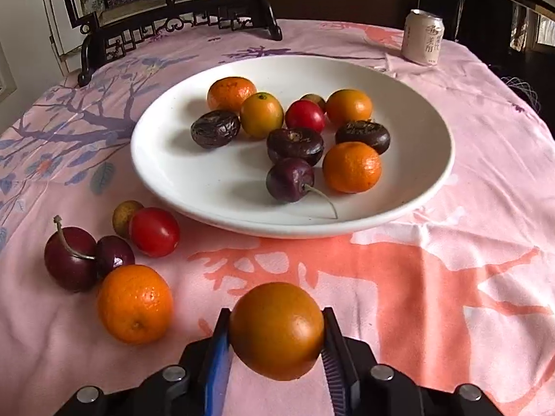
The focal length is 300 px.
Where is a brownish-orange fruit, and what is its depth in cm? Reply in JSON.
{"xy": [277, 330], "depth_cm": 9.8}
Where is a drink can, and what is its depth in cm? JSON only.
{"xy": [424, 37], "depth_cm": 34.2}
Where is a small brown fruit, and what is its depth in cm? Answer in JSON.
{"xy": [125, 216], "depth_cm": 17.4}
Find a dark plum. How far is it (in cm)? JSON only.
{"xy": [70, 260], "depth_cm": 14.4}
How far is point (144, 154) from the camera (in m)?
0.195
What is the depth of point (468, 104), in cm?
28.9
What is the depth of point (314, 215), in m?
0.183
